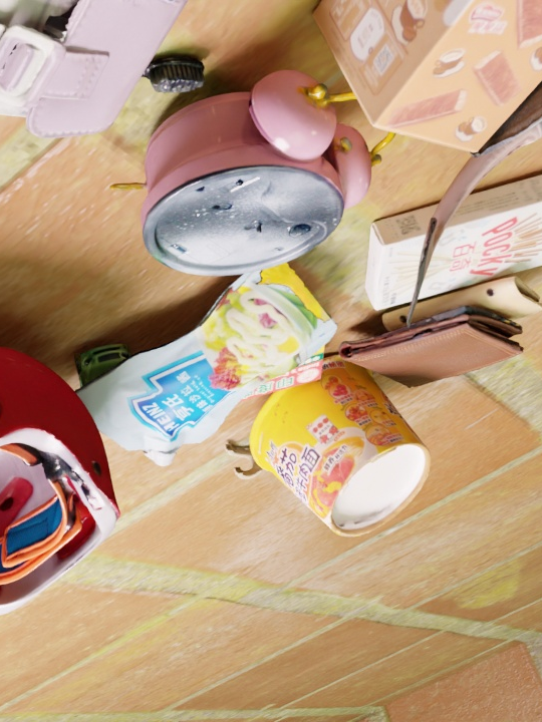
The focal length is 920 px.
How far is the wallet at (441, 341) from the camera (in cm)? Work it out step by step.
Edge pixels: (367, 369), (516, 324)
Real size ≈ 13.2 cm
Size in the image = √((516 − 367)² + (369 − 324)²) = 156 px
Depth = focal length × real size / size in the image = 920 × 13.2 / 156 = 77.8 cm
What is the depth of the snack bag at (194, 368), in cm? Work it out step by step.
Edge pixels: (113, 441), (317, 301)
Real size ≈ 18.7 cm
Size in the image = √((317 − 113)² + (441 − 301)²) = 247 px
Depth = focal length × real size / size in the image = 920 × 18.7 / 247 = 69.7 cm
